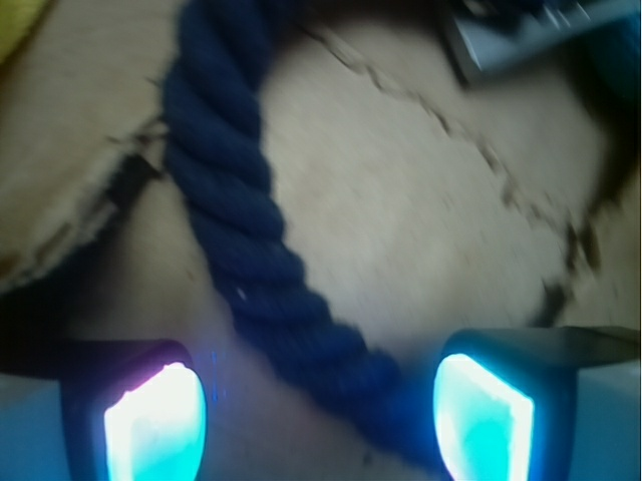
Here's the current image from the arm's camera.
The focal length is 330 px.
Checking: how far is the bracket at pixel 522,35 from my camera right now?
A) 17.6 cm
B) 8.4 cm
B
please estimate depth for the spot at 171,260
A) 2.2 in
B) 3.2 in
B
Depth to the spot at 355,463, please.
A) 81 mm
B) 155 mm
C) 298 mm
A
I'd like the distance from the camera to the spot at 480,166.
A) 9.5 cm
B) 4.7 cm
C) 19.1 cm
A
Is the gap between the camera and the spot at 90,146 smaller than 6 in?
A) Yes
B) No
A
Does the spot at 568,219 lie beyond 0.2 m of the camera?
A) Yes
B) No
B
